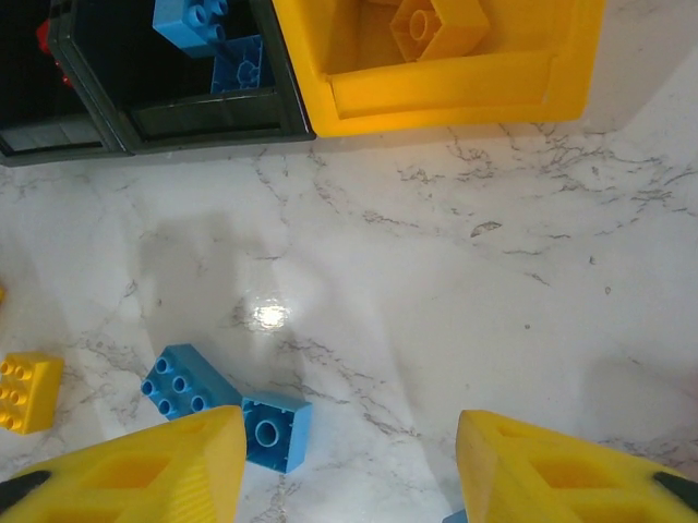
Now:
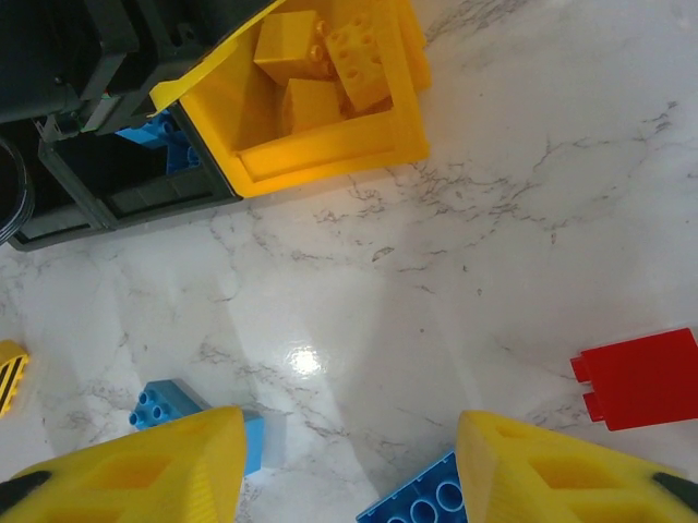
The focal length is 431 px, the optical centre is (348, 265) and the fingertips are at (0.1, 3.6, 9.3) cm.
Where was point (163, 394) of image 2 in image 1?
[183, 360]
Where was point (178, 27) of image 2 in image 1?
out of view
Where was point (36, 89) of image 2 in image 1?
out of view
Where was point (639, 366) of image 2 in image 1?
out of view
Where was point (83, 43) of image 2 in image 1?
out of view
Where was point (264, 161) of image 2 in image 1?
[361, 93]
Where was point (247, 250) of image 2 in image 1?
[304, 201]
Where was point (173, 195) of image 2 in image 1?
[223, 121]
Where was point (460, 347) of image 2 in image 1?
[575, 351]
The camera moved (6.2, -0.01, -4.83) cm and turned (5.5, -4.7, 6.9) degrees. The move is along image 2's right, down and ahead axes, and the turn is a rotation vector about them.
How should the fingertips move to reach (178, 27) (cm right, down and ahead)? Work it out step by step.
Same point in image 1: out of view, so can't triangulate
Depth by eye ≈ 12.5 cm
Right of the camera = (x - centre x) * depth / focal length = (178 - 348) * 12.5 / 431 = -4.9 cm
Down from the camera = (y - centre y) * depth / focal length = (27 - 265) * 12.5 / 431 = -6.9 cm
From the fingertips = (right, down, depth) - fingertips = (-4.9, -6.9, 12.5) - (0.1, 3.6, 9.3) = (-5.0, -10.5, 3.2) cm
Between the fingers? no
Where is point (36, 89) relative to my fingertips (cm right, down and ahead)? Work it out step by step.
Same point in image 1: out of view, so can't triangulate
Depth by eye ≈ 12.6 cm
Right of the camera ≈ -9.3 cm
Down from the camera ≈ -5.2 cm
From the fingertips = (right, down, depth) - fingertips = (-9.3, -5.2, 12.6) - (0.1, 3.6, 9.3) = (-9.4, -8.8, 3.3) cm
Between the fingers? no
